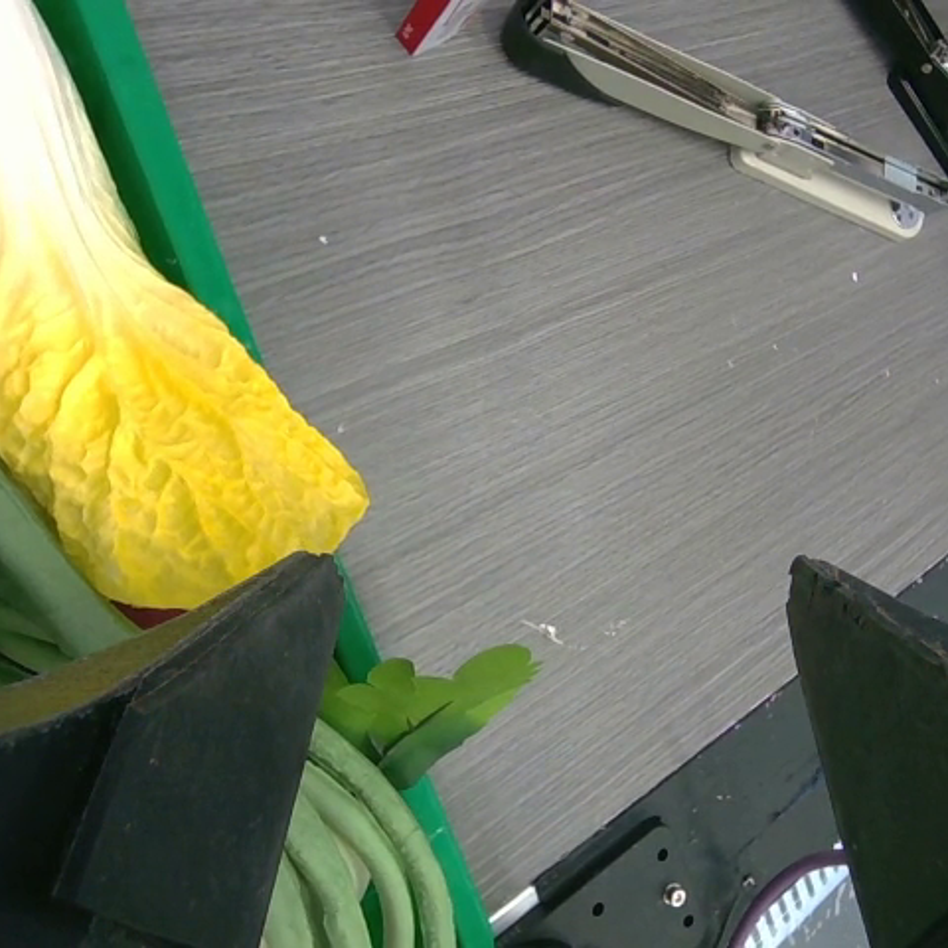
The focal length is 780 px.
To line the gripper up with the green tray near (95, 34), it needs to move five inches to the left.
The remaining forward travel before the fingers are even with the green tray near (95, 34) is six inches.
